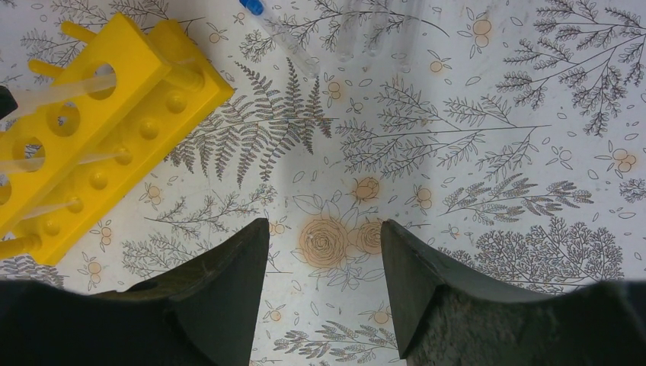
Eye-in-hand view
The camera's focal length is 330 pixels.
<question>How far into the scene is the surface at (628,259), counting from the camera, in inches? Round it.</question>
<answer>10</answer>
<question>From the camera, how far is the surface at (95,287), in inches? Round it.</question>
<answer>12</answer>
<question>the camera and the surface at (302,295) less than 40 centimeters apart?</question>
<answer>Yep</answer>
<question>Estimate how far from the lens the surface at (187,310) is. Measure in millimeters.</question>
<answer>64</answer>
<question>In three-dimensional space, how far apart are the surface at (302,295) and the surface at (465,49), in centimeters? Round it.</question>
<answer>23</answer>
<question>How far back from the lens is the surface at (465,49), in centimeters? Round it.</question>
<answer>24</answer>
